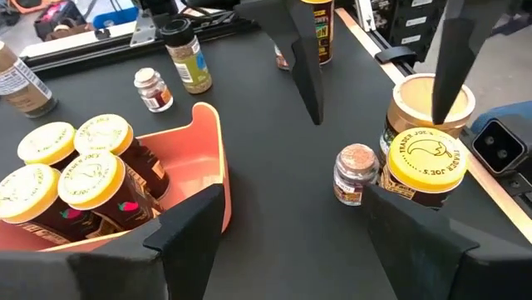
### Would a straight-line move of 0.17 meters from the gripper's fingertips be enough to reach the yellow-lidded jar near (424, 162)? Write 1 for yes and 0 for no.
1

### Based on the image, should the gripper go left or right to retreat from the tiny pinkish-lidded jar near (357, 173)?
left

